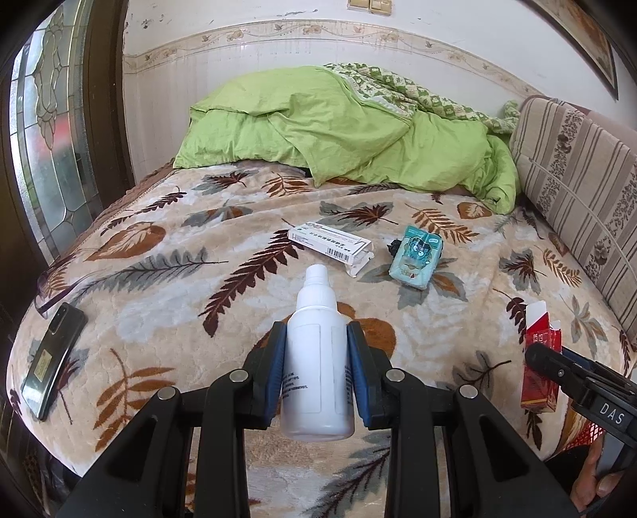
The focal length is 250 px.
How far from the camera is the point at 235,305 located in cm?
25.5

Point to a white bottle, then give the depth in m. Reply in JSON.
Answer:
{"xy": [317, 355], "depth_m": 0.096}

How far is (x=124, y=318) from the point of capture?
0.212m

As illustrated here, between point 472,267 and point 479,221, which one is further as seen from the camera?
point 479,221

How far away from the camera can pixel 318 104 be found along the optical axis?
53.2 cm

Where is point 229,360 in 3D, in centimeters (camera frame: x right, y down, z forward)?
(-7.9, 8.6, 19.8)

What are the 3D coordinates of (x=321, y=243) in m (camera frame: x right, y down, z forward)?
(0.006, -0.029, 0.324)

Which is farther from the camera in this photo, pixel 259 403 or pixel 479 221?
pixel 479 221

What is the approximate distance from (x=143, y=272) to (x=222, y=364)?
0.193 m

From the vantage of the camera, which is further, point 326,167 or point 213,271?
point 326,167

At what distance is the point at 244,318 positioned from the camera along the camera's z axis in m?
0.242

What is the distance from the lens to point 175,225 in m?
0.374

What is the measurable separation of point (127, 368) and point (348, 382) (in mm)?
216

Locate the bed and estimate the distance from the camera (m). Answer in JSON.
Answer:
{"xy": [159, 287], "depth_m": 0.260}

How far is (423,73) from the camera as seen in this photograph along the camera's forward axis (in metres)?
0.693

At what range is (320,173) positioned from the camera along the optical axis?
21.81 inches

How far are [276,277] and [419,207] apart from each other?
0.387 meters

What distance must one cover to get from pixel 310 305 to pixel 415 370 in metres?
0.149

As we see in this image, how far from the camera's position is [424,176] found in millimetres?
598
